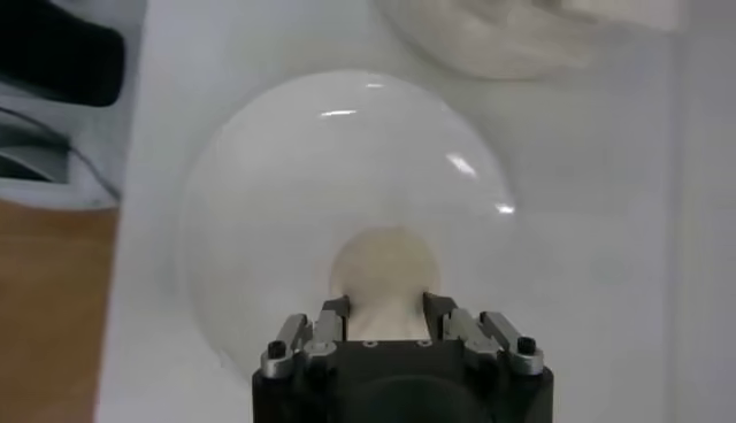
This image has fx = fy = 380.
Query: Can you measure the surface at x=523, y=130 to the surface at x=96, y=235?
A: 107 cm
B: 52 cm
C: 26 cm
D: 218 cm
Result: A
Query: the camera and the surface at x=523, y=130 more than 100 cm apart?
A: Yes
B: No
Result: B
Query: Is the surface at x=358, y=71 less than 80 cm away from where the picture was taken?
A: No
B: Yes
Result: B
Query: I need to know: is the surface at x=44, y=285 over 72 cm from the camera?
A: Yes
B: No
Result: A
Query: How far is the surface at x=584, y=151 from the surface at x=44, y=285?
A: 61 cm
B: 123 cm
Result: B
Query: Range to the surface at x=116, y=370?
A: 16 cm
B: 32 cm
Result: B
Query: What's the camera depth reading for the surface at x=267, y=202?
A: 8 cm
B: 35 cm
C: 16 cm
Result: B
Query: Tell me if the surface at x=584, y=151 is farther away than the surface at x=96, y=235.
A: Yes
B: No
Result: B
